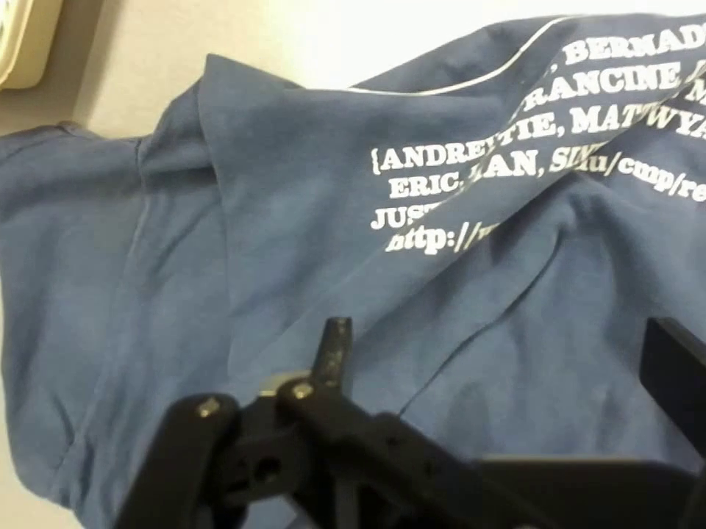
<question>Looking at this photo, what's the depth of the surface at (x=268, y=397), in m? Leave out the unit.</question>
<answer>0.121</answer>
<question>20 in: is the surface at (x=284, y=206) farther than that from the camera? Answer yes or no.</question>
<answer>No.</answer>
